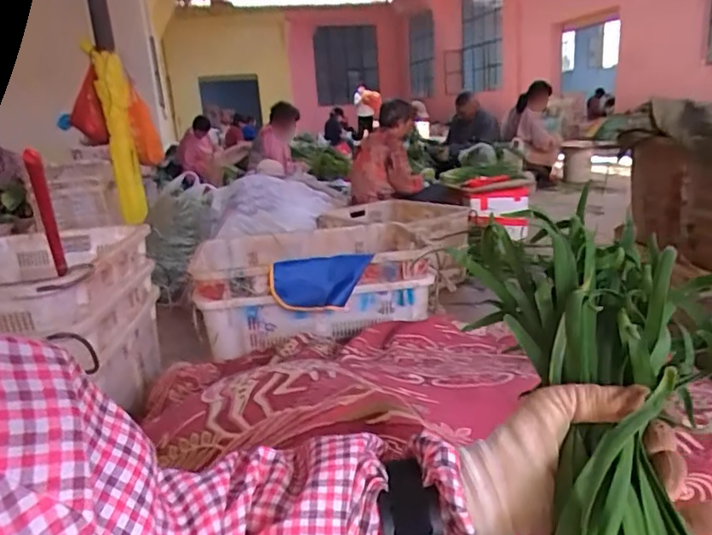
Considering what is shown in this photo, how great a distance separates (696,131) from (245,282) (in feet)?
4.00

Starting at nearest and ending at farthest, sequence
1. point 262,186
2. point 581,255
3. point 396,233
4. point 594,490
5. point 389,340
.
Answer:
point 594,490
point 581,255
point 389,340
point 396,233
point 262,186

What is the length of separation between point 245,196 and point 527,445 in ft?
7.62

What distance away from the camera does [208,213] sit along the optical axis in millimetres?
2419

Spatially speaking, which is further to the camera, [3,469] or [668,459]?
[668,459]

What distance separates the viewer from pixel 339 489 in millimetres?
317

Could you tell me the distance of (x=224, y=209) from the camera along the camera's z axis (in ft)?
8.17

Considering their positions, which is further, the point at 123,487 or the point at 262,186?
the point at 262,186

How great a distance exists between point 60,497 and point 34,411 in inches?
1.28

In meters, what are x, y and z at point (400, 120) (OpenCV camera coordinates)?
(0.206, -0.676, 2.545)

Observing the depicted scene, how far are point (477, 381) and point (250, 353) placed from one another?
0.71 m

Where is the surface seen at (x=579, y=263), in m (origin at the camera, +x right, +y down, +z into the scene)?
(0.180, -0.003, 0.444)

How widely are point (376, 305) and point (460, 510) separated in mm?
1195

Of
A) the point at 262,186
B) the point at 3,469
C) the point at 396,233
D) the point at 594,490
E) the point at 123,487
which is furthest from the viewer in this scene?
the point at 262,186

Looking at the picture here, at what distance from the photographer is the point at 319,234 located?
5.963 ft

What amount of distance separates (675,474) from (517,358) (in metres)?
0.96

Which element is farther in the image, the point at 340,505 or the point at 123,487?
the point at 340,505

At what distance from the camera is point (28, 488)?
19.3cm

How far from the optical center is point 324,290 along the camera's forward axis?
139.3 centimetres

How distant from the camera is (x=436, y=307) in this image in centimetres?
162.8

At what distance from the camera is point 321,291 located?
1.40m

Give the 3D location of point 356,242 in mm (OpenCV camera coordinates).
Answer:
(1, -83, 1827)

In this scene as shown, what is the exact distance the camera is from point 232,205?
2508 mm
